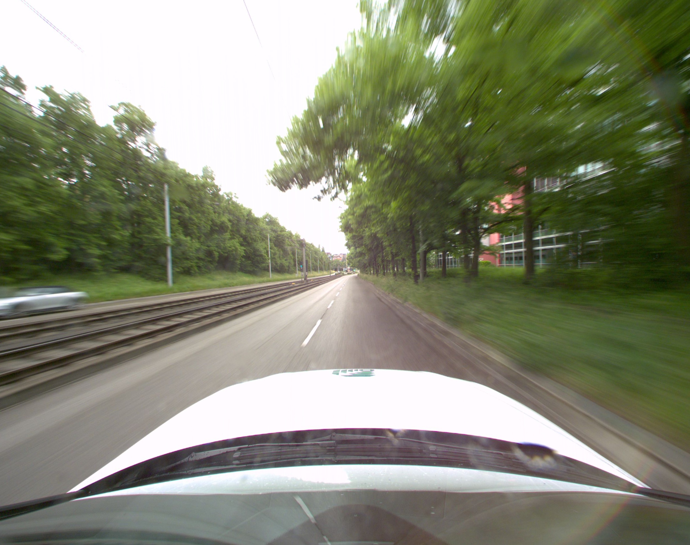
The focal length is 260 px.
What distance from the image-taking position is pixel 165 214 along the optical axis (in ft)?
88.7

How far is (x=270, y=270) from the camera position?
203 feet

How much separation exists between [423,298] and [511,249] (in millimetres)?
41494

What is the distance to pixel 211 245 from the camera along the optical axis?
1534 inches

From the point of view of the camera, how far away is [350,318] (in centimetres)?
851

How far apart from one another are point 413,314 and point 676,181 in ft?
30.3

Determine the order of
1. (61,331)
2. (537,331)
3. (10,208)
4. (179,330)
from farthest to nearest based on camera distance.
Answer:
1. (10,208)
2. (61,331)
3. (179,330)
4. (537,331)

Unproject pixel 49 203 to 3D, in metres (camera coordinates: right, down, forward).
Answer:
(-19.87, -4.40, 17.11)

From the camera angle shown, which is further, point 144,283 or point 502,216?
point 144,283

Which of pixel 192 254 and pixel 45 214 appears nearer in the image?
pixel 45 214

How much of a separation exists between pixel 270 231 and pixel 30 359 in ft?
227

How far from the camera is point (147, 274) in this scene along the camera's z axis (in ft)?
87.8

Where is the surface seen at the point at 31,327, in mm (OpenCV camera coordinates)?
(-10332, 1813, 8386)

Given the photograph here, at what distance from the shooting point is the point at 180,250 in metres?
33.3

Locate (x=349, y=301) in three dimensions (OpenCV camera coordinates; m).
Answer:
(0.00, 1.64, 13.95)

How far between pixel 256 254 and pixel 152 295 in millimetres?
33073

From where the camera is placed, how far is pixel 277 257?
70.5m

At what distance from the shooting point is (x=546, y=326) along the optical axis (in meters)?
4.04

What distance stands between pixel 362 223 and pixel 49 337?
475 inches

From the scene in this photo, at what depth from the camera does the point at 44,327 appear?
8.57 metres

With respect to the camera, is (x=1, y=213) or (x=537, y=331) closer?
(x=537, y=331)

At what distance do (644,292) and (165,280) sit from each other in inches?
1389

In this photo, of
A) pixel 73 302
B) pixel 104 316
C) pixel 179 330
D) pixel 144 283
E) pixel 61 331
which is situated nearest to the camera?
pixel 179 330
